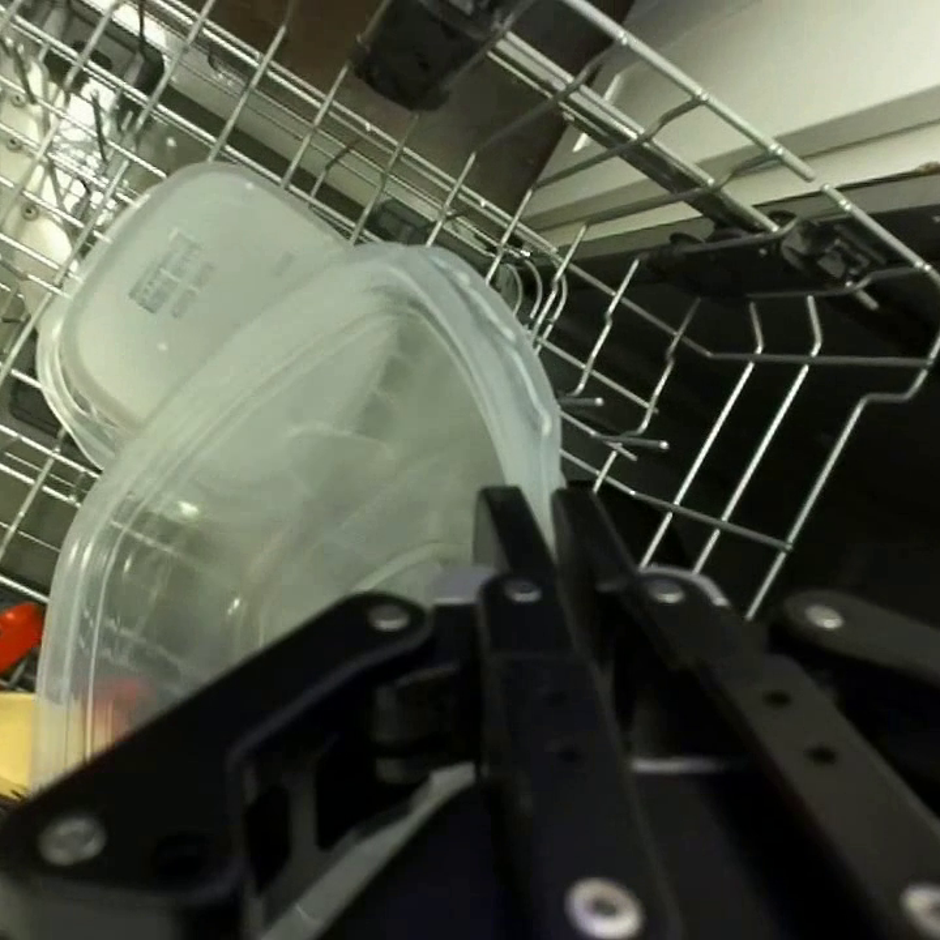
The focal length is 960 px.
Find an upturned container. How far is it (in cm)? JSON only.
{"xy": [183, 276], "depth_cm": 45.2}
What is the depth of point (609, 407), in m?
0.617
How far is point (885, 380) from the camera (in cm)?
46.2
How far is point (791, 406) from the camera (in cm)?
52.4
